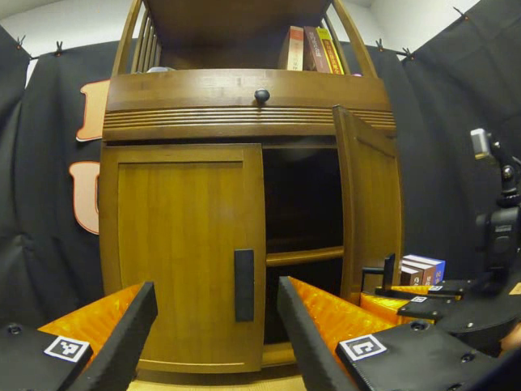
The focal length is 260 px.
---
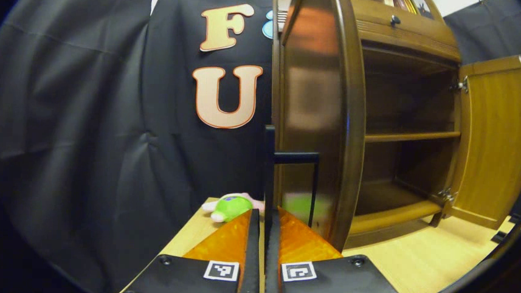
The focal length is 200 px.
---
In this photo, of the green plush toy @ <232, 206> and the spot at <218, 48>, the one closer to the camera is the green plush toy @ <232, 206>.
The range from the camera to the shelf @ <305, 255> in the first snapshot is 0.47 metres.
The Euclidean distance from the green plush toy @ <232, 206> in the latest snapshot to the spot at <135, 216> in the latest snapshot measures 0.51 metres.
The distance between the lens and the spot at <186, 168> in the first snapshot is 0.41 metres.
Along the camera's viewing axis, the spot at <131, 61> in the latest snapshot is 0.71 metres out.
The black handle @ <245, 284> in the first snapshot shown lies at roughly 0.39 metres from the camera.
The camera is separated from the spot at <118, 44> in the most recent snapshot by 0.59 metres.
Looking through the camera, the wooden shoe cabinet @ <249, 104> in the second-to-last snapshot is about 0.44 metres away.
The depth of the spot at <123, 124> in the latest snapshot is 0.71 metres.
